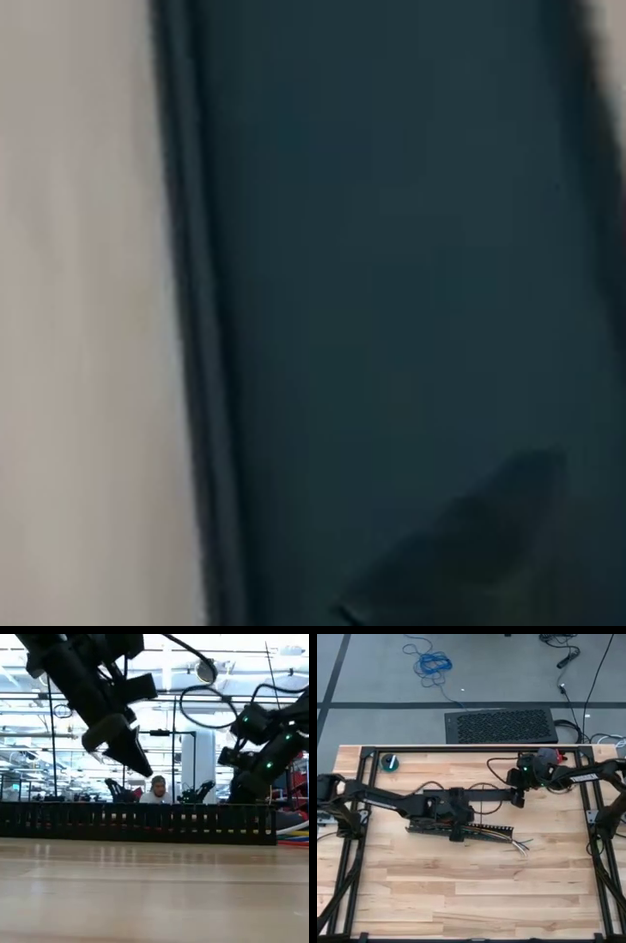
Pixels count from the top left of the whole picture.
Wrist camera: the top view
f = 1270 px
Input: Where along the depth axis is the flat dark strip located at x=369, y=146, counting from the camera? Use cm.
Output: 15.9 cm.
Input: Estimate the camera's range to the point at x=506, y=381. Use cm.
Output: 14.5 cm.
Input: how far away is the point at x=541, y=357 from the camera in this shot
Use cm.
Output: 14.6 cm.
